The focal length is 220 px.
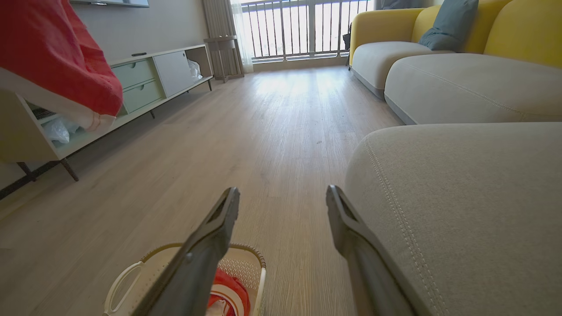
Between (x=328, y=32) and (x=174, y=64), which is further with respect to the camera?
(x=328, y=32)

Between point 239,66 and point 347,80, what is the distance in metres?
1.561

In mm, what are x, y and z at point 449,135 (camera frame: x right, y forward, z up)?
(308, 392, 40)

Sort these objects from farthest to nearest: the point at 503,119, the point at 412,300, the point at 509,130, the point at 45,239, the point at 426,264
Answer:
the point at 45,239 → the point at 503,119 → the point at 509,130 → the point at 426,264 → the point at 412,300

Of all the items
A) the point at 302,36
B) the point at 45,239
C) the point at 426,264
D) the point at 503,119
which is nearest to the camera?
the point at 426,264

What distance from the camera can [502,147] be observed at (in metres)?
0.330

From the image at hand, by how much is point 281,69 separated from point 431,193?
332.5 cm

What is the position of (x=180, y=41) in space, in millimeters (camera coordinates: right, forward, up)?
(-1103, 2360, 1270)

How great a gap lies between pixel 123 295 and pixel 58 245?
1.931 ft

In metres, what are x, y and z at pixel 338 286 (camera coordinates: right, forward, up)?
(0.143, 0.536, -0.320)

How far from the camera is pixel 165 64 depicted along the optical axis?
1.680m

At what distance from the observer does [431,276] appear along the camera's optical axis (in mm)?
211

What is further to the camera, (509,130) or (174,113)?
(174,113)

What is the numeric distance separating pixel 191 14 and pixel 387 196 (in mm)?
3159

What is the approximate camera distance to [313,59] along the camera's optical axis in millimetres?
3200

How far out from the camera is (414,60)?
1.203 meters

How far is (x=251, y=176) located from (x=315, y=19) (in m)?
2.999

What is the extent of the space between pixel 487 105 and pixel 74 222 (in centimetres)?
151.8

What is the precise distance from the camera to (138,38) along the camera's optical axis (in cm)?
179.4

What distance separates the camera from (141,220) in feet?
2.687

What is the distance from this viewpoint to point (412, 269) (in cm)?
22.8

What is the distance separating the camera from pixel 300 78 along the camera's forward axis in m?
2.607

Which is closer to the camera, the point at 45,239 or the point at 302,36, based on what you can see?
the point at 45,239
